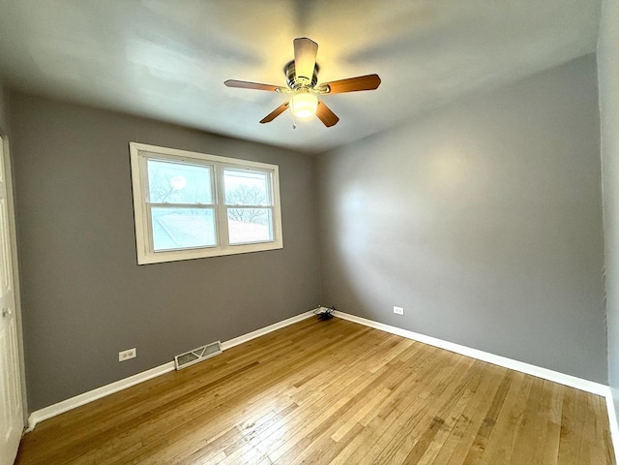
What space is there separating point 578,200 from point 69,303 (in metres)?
4.25

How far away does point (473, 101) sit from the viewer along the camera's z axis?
7.86 feet

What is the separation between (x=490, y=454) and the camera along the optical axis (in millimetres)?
1471

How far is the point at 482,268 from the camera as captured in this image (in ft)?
7.97

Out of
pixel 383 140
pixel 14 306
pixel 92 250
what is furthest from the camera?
pixel 383 140

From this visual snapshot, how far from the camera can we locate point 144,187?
96.9 inches

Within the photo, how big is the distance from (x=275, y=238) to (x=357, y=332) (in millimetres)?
1710

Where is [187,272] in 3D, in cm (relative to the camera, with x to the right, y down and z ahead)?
(-136, 45, 271)

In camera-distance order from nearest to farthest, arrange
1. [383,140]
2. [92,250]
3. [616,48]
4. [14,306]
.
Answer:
[616,48] → [14,306] → [92,250] → [383,140]

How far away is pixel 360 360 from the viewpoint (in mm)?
2561

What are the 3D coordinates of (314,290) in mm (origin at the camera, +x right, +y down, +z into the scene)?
(87, 946, 4008)

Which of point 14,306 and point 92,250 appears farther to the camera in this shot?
point 92,250

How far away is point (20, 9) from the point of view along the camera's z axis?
1235 millimetres

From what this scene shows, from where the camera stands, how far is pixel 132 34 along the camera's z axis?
1421mm

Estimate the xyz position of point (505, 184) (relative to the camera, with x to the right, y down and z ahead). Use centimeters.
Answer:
(181, -44, 226)

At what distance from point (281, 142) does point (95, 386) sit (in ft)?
10.6

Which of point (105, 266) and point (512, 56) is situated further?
point (105, 266)

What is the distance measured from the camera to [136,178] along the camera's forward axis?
7.84 ft

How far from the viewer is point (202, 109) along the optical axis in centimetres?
235

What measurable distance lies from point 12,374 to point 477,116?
425 centimetres

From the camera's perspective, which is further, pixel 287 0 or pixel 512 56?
pixel 512 56

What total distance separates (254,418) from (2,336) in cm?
169

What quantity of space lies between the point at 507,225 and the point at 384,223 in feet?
4.12
